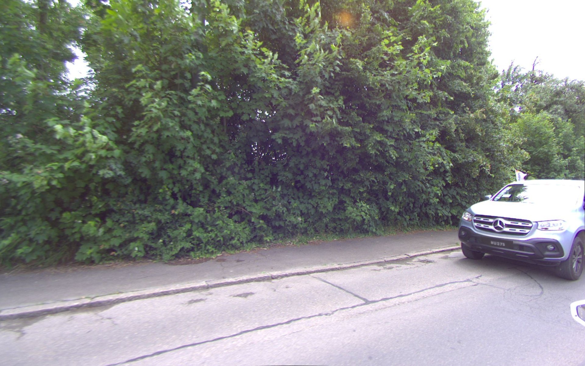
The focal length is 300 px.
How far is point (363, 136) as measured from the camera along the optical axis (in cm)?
742

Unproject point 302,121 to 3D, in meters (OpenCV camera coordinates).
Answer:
(0.17, -1.31, 6.40)

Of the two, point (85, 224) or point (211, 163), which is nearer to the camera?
point (85, 224)

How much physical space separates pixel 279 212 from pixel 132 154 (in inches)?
131

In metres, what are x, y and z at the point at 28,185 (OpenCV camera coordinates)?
(-4.00, 0.00, 4.52)

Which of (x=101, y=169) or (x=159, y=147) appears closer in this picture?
(x=101, y=169)

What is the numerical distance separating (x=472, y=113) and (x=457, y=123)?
81 cm

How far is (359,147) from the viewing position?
770 cm

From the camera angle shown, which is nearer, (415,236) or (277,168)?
(277,168)

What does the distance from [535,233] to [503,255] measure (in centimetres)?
145

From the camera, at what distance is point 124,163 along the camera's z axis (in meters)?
5.20

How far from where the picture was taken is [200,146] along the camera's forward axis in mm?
6182

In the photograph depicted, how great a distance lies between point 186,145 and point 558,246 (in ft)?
22.4

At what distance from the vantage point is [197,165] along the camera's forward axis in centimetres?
556

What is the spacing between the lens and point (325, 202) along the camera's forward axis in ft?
24.5

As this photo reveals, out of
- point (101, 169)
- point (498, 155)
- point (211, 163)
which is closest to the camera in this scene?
point (101, 169)

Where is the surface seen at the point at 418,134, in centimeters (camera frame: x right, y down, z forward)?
(403, -157, 976)

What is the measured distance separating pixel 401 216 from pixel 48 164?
8.66 meters

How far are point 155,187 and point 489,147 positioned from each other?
10802mm

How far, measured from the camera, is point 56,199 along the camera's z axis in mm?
5339

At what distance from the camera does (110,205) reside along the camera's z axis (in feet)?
17.2

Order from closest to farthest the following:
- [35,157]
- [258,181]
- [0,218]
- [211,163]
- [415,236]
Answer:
1. [35,157]
2. [0,218]
3. [258,181]
4. [211,163]
5. [415,236]

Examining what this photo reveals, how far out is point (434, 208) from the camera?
9.94m
